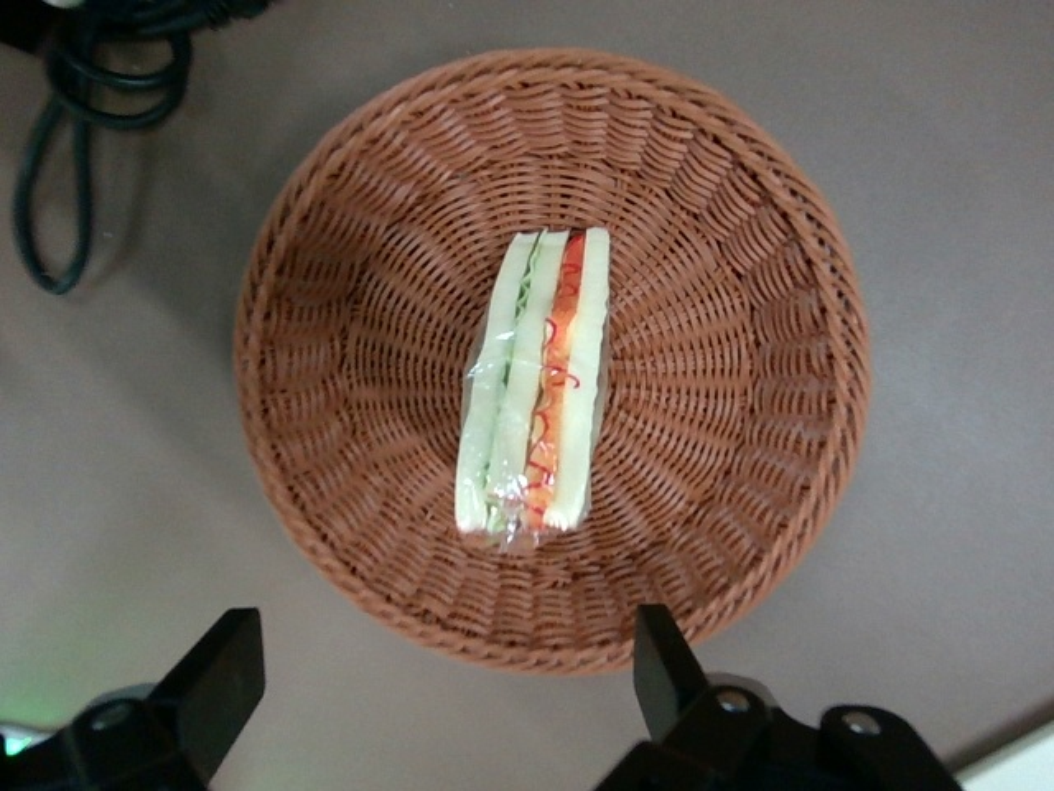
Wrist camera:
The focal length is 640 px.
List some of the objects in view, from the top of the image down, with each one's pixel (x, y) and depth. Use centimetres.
1. brown wicker basket: [738, 393]; 32.7 cm
2. wrapped sandwich: [534, 399]; 25.2 cm

